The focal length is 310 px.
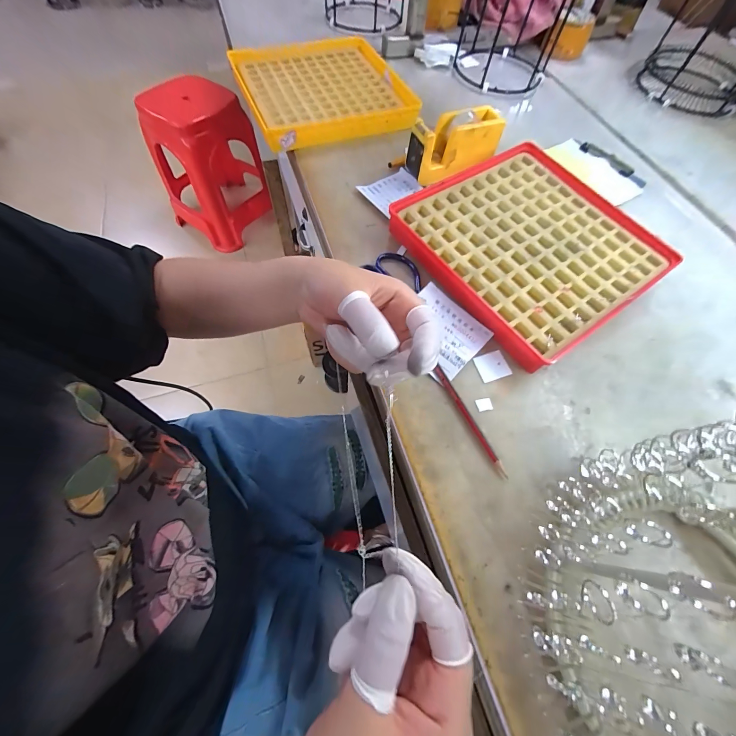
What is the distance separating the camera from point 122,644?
0.691ft

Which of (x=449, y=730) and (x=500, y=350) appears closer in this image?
(x=449, y=730)

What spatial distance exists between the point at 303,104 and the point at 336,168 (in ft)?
0.464

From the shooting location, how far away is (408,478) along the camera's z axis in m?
0.289

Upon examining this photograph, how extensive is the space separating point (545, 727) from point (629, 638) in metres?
0.093

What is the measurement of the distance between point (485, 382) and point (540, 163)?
0.359 metres

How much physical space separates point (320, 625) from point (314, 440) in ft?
0.742

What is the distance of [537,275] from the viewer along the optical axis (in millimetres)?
376

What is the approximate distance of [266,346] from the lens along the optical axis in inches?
43.10

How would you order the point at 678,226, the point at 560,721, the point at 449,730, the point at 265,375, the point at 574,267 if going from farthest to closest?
the point at 265,375, the point at 678,226, the point at 574,267, the point at 560,721, the point at 449,730

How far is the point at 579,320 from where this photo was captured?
351 millimetres

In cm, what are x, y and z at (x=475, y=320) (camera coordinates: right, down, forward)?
(12.3, -5.5, 35.7)

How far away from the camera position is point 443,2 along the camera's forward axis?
58.0cm

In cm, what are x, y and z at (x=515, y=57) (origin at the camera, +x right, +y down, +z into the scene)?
(31.0, -65.2, 65.5)

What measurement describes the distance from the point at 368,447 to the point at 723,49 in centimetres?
104.4

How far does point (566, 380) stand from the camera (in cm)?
34.3

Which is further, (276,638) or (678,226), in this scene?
(678,226)

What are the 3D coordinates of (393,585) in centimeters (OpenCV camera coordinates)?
(1.1, 9.9, 14.1)

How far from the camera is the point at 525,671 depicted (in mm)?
225

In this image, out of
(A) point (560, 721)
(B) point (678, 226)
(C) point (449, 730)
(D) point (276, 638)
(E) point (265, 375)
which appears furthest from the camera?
(E) point (265, 375)

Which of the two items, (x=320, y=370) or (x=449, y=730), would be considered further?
(x=320, y=370)

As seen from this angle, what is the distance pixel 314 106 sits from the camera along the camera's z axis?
0.514 meters

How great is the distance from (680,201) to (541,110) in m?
0.331
